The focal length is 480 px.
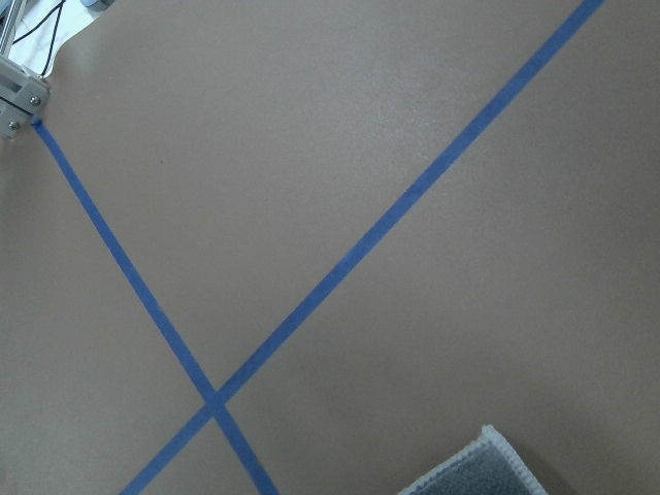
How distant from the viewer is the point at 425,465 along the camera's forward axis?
0.24m

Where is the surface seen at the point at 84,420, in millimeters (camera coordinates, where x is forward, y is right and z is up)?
(341, -177, -125)

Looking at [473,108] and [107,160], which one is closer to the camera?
[473,108]

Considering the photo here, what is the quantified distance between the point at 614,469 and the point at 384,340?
122mm

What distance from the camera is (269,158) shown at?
13.57 inches

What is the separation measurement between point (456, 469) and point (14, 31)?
83.5 centimetres

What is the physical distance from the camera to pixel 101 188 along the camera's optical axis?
1.344 feet

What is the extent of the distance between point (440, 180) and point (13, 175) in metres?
0.42

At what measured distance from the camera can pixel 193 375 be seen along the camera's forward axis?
0.32 meters

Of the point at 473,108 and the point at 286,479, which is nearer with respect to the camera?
the point at 286,479

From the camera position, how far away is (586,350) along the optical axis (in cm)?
22.9

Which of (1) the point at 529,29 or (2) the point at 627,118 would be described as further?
(1) the point at 529,29

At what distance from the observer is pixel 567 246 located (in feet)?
0.81

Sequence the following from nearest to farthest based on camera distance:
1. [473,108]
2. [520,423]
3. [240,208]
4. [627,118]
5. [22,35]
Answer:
[520,423] → [627,118] → [473,108] → [240,208] → [22,35]

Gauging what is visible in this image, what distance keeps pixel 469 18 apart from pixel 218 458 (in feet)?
1.06

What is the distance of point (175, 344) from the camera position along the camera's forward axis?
1.077 feet

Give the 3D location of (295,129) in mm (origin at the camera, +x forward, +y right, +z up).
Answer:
(343, -25, 84)

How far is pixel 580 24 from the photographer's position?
27.9cm

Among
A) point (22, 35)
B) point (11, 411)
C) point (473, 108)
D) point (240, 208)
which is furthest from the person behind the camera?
point (22, 35)

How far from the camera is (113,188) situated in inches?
15.89

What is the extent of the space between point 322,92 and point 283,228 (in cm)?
10.5

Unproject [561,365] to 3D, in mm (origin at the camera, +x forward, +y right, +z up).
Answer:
(231, 113, -58)

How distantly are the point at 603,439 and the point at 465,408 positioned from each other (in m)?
0.06
